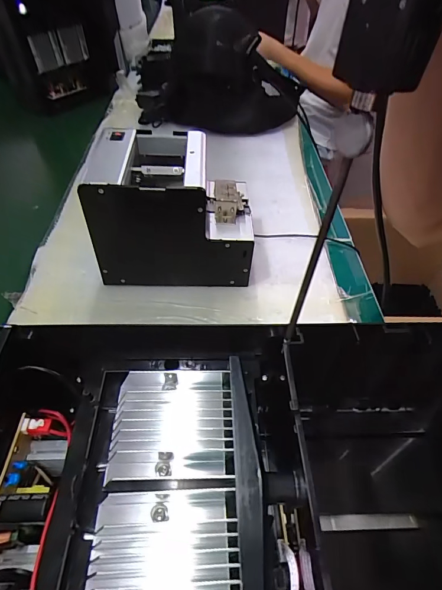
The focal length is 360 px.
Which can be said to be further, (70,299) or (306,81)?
(306,81)

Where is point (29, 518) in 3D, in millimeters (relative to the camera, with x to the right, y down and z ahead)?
(-107, 124, 198)

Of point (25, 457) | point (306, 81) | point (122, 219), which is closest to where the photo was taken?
point (25, 457)

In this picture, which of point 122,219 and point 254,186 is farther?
point 254,186

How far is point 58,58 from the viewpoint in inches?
33.43

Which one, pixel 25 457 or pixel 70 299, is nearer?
pixel 25 457

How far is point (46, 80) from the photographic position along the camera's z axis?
86.7cm

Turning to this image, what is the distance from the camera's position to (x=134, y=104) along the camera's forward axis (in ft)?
2.705

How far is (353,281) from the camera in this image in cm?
47.6

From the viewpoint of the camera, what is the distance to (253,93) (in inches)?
27.38

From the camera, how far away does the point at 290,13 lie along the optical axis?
160.8 cm

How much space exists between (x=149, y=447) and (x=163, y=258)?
0.238 meters

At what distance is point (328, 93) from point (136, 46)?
1.835 ft

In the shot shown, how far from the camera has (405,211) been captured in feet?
0.936

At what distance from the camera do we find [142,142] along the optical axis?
42.5 centimetres

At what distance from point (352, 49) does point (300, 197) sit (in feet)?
1.571

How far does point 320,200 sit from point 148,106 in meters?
0.427

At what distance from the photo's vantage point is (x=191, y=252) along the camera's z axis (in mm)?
410

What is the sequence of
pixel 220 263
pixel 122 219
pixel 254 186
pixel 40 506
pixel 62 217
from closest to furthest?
pixel 40 506 < pixel 122 219 < pixel 220 263 < pixel 62 217 < pixel 254 186

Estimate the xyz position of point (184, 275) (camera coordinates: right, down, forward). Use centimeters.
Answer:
(-4.5, -2.4, 43.6)

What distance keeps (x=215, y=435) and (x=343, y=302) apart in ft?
0.885

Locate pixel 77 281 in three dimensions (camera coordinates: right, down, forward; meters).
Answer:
(-0.181, -0.017, 0.448)

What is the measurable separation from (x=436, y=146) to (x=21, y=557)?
338 mm
